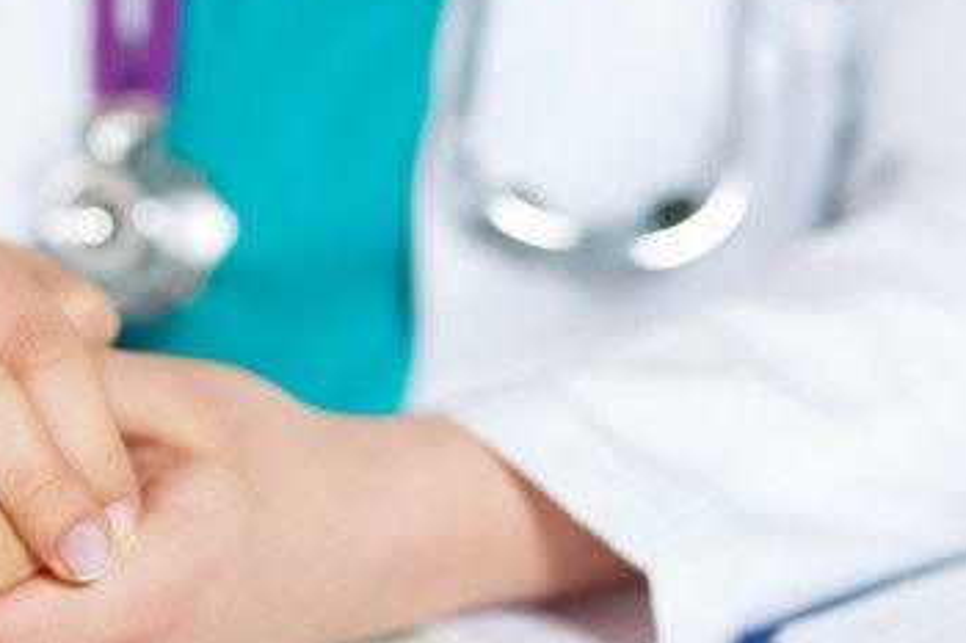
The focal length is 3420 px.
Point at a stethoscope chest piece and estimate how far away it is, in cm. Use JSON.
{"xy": [133, 216], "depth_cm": 80.2}
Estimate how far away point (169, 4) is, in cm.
83.9
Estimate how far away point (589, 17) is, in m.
0.84
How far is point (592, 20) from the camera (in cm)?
84.1
